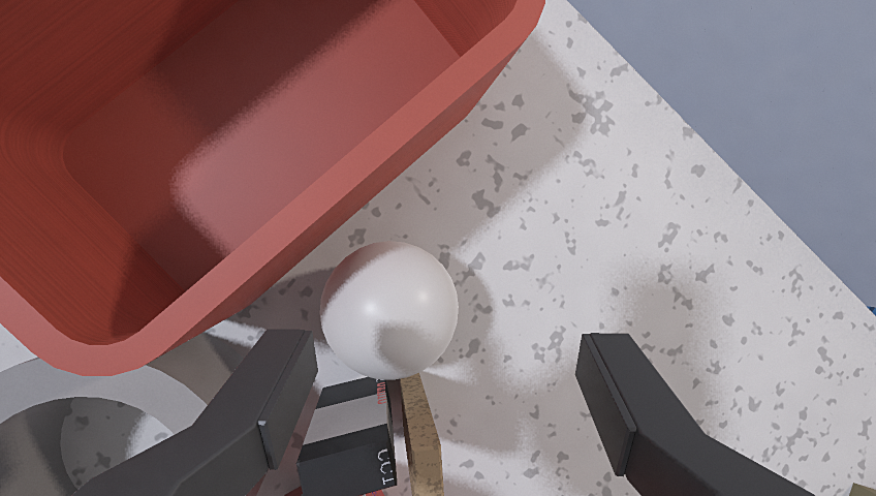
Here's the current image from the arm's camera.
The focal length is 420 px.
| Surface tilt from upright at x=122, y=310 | 0° |
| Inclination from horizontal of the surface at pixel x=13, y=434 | 89° |
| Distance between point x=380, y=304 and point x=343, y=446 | 48mm |
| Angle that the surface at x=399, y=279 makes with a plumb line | 56° |
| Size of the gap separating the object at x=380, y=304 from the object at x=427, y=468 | 8mm |
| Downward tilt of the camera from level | 82° |
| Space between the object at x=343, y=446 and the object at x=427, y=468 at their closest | 5mm |
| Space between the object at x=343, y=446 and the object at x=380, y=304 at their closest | 8mm |
